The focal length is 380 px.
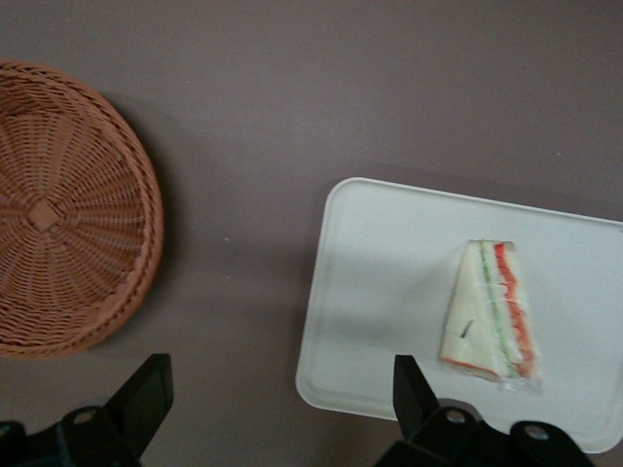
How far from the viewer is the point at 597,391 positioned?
42.7 cm

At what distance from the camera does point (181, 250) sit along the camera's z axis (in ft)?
1.384

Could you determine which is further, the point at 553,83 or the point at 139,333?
the point at 139,333

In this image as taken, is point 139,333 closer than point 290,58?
No

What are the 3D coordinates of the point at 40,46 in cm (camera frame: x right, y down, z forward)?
(-28.9, -20.3, 39.7)

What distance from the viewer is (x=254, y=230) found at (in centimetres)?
41.7

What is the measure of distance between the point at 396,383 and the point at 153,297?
360 millimetres

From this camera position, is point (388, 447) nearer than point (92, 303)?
No

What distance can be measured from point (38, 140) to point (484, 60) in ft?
1.558

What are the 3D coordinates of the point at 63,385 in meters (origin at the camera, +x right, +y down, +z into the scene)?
(-0.299, 0.176, 0.448)

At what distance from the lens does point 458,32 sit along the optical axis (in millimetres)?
384

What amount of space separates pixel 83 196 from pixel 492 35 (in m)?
0.460

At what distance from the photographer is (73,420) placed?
0.332ft

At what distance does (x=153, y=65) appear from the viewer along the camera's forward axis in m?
0.397

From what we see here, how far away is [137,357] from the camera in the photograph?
0.441 meters

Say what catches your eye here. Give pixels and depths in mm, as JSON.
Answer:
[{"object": "tray", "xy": [389, 282], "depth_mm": 420}]

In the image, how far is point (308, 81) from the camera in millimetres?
395

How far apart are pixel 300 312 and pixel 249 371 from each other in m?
0.093
